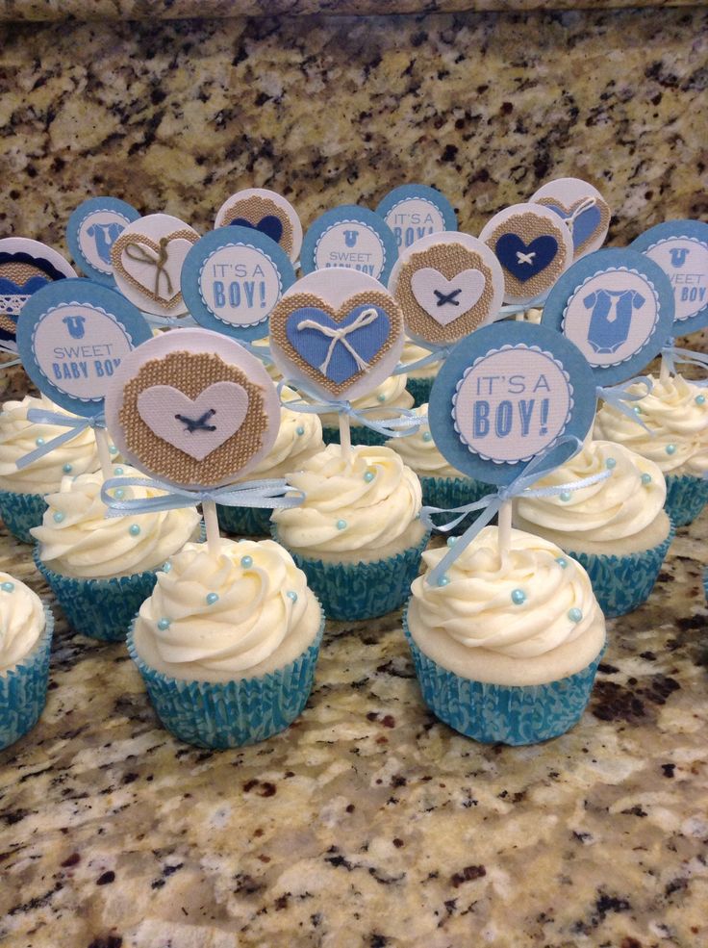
<question>Length of the straight line joining the round paper topper at pixel x=192, y=409 and the blue floral pattern liner at pixel x=503, y=702 in cm?</question>
<answer>14.6</answer>
<question>Looking at this photo, what's the depth of the cupcake topper at pixel x=508, y=419 in cm?</question>
<answer>37.4</answer>
<question>Not the length, the width: how wide is the round paper topper at pixel x=192, y=409 in cm?</question>
<answer>5.7</answer>
<question>What does the light blue satin ribbon at pixel x=191, y=499 measure lengthwise in cm?</question>
<answer>7.0</answer>
<question>Can the hand, opened 3 centimeters, get around the cupcake topper at pixel x=508, y=419? Yes or no?</question>
<answer>no</answer>
<question>How wide should I open the fingers to get around the cupcake at pixel x=506, y=640 in cm?</question>
<answer>6.8</answer>
